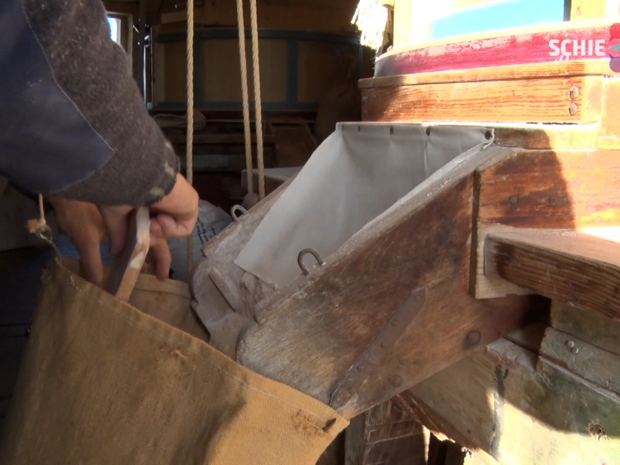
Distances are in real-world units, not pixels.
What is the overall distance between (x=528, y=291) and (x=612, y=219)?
0.61 ft

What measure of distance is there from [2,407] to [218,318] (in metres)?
2.01

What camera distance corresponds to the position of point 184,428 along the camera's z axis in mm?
864

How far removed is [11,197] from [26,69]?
17.2ft

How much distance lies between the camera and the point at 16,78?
60 centimetres

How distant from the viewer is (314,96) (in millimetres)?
5791

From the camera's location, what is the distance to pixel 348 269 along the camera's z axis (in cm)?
89

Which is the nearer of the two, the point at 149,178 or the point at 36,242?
the point at 149,178

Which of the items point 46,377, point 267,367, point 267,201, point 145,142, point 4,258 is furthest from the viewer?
point 4,258

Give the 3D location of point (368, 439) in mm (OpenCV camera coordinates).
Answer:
(163, 578, 1654)

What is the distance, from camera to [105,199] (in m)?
0.74

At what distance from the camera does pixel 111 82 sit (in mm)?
690

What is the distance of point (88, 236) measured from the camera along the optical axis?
113 centimetres

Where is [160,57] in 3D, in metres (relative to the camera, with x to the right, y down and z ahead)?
(-1.51, -1.76, 5.89)

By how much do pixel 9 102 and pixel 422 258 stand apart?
1.97 feet

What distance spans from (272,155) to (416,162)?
3.62 m

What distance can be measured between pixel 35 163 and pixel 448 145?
2.53 feet

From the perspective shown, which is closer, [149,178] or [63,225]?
[149,178]

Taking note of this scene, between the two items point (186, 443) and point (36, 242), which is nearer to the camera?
point (186, 443)

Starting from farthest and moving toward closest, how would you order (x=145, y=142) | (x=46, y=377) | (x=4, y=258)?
1. (x=4, y=258)
2. (x=46, y=377)
3. (x=145, y=142)

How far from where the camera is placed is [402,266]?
2.97 ft

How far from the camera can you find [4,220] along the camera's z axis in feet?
16.8

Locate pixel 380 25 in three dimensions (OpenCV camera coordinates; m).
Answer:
(0.24, -0.70, 2.01)
